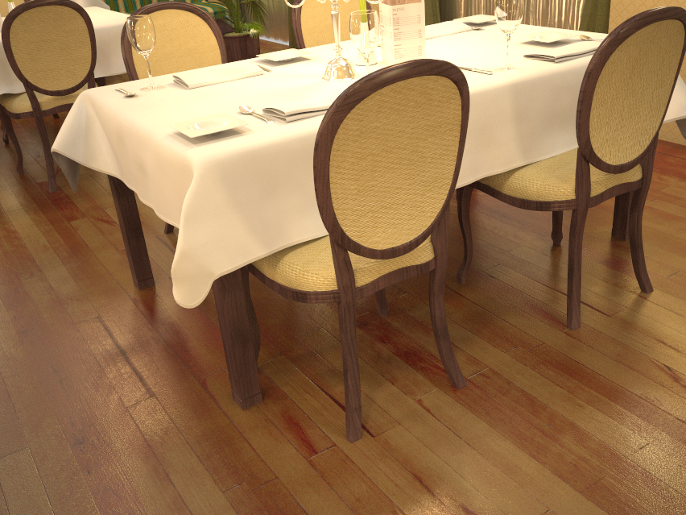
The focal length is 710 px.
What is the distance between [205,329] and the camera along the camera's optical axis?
8.01 feet

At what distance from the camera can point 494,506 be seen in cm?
163

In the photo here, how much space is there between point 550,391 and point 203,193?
3.59ft

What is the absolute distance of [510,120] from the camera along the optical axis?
84.4 inches

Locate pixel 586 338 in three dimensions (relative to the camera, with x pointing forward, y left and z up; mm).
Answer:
(2202, -758, -251)

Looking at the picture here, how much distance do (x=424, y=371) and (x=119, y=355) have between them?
1.00 meters

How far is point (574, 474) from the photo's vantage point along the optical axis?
1696mm

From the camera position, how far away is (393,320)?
2391mm

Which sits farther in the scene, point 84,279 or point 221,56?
point 221,56

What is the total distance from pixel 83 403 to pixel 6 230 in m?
1.61

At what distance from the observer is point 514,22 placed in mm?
2146

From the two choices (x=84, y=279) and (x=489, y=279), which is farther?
(x=84, y=279)

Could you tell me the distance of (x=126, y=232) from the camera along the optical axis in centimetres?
263

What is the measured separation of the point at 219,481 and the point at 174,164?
0.79m

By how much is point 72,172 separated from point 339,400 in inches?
48.7

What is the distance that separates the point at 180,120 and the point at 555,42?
141cm

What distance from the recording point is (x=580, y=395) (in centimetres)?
196

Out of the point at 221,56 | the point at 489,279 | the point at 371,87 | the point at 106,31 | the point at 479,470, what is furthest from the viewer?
the point at 106,31

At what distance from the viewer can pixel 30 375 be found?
7.48ft

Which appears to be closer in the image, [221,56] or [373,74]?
[373,74]

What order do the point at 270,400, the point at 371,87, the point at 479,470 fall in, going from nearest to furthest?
the point at 371,87 < the point at 479,470 < the point at 270,400

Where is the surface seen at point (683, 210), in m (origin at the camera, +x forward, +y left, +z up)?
(2.98, -1.44, 0.20)

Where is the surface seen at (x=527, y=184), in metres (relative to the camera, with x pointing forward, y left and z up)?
(2.18, -0.57, 0.23)
